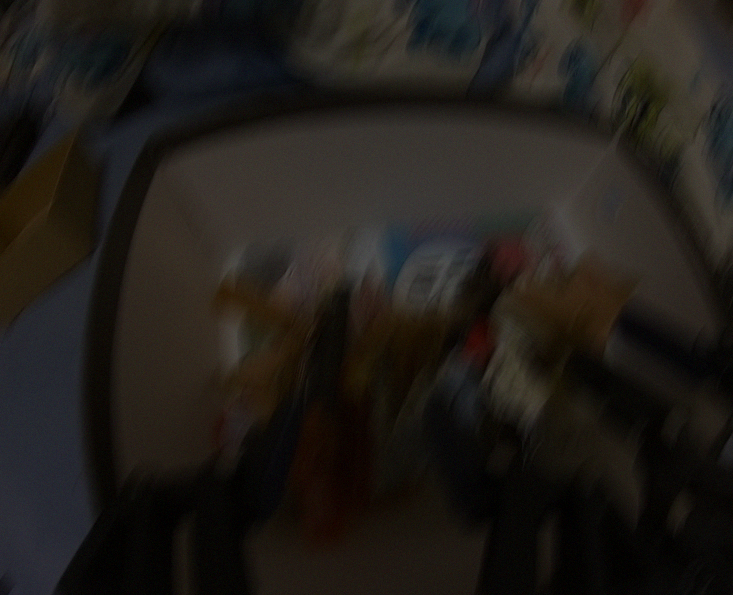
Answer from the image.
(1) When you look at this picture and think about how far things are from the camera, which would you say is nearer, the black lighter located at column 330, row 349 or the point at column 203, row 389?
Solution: the point at column 203, row 389
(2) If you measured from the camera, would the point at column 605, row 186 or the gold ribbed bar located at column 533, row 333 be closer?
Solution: the gold ribbed bar located at column 533, row 333
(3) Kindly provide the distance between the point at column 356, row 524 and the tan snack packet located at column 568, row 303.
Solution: 15.3 centimeters
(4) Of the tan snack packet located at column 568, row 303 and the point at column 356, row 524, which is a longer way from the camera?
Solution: the point at column 356, row 524
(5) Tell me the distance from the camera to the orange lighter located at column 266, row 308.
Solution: 18.3 centimeters
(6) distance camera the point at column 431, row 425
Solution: 10.3 centimeters
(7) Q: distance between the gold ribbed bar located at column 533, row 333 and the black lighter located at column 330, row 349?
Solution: 10.8 centimeters
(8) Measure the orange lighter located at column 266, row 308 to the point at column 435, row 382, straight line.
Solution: 10.6 centimeters
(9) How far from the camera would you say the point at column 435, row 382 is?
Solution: 14.3 centimeters
